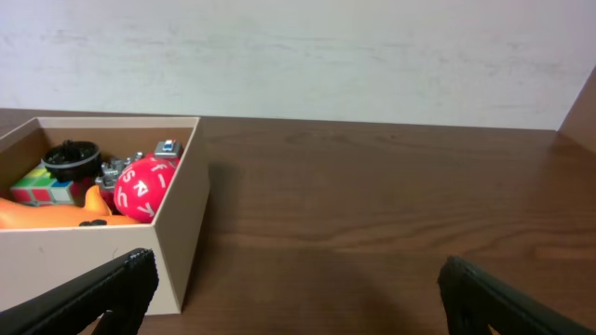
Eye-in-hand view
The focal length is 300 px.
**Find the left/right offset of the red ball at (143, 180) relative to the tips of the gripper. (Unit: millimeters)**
left: 139 mm

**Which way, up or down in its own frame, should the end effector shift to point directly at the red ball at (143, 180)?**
down

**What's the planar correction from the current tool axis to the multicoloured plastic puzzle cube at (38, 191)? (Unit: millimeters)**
left: 263 mm / down: 79 mm

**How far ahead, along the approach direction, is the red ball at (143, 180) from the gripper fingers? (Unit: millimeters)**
170 mm

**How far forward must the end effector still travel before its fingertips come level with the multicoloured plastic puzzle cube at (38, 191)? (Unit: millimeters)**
193 mm

